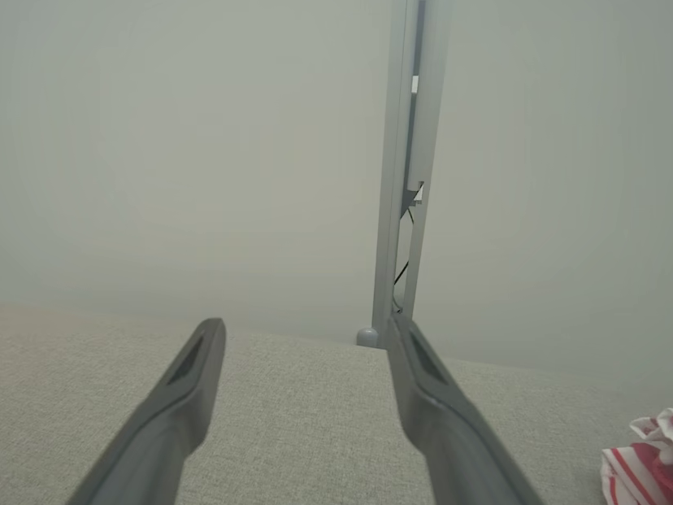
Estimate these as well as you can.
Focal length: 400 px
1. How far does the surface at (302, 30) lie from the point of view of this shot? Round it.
~0.60 m
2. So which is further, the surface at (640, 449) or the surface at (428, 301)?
The surface at (428, 301)
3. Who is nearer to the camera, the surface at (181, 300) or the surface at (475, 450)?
The surface at (475, 450)
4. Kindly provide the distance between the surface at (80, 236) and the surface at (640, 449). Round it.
~0.87 m
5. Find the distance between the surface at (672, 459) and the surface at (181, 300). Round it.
~0.72 m
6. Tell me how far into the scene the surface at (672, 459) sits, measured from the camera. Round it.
~0.21 m
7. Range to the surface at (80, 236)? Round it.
~0.75 m
